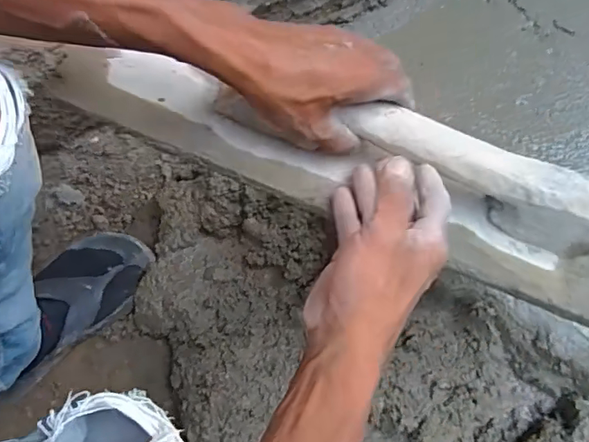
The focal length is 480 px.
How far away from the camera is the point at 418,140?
1.191ft

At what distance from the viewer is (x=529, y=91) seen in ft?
2.18

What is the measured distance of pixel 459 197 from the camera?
16.24 inches

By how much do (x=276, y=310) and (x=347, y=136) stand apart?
31.3 centimetres

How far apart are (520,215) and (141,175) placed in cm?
49.2

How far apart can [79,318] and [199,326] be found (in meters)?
0.14

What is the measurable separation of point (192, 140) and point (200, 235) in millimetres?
284

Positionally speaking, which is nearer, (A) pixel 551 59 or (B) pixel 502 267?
(B) pixel 502 267

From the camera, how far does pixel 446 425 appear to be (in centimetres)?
54.3

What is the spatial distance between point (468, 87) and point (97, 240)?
1.803 feet

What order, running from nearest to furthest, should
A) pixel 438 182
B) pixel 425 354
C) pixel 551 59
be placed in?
pixel 438 182
pixel 425 354
pixel 551 59

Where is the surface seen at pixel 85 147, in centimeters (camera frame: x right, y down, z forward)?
(-26.8, -9.4, 63.3)

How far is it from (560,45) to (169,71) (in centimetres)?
60.1

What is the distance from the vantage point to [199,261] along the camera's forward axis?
63.3 centimetres

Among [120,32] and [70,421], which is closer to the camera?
[70,421]

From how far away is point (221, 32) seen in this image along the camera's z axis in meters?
0.29

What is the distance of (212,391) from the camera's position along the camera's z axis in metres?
0.55

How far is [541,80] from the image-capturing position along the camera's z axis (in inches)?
26.62

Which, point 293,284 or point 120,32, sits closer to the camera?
point 120,32

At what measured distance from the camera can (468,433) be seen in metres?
0.54

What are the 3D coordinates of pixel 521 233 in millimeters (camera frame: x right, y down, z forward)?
(190, 10, 395)

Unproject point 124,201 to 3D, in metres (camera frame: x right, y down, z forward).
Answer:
(-0.230, -0.026, 0.664)

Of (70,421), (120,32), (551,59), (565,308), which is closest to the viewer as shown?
(70,421)
